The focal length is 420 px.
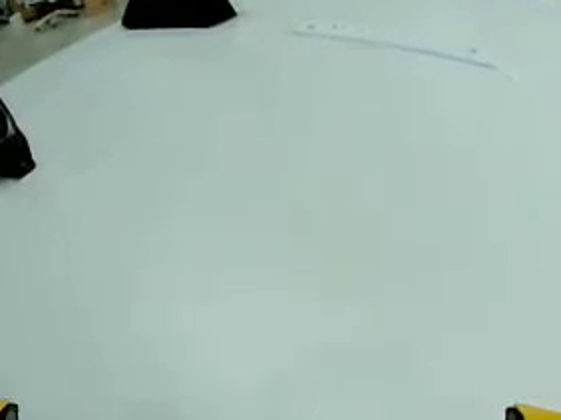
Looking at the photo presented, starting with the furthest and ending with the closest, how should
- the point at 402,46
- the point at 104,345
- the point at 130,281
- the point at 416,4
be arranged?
the point at 416,4 → the point at 402,46 → the point at 130,281 → the point at 104,345

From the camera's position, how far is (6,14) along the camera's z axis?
389.6cm

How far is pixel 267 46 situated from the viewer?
0.51 metres

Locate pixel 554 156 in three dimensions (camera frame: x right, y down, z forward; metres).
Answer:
(0.230, -0.044, 0.300)

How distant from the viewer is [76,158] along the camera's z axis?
36.9 centimetres

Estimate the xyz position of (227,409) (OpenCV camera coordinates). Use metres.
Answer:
(-0.025, 0.097, 0.189)

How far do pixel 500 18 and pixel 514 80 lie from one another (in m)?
0.24

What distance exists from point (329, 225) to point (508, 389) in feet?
0.49

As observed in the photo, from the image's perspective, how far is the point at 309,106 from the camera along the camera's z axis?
0.39 metres

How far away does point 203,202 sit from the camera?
0.30 m

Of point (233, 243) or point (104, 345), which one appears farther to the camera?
point (233, 243)

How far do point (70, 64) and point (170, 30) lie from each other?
169mm

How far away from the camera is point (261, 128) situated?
366 millimetres

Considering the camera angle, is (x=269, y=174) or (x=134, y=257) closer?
(x=134, y=257)

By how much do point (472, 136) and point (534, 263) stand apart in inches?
5.47

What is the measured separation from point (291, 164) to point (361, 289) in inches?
4.98

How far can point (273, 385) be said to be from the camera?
0.20 m

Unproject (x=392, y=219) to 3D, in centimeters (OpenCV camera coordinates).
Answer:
(7.4, 0.7, 27.1)

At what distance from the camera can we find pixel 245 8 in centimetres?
65.8

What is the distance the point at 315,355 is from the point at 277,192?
0.13m

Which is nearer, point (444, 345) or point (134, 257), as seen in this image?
point (444, 345)

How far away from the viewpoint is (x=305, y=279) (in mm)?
243

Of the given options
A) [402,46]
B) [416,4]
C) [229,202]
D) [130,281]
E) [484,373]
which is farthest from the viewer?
[416,4]
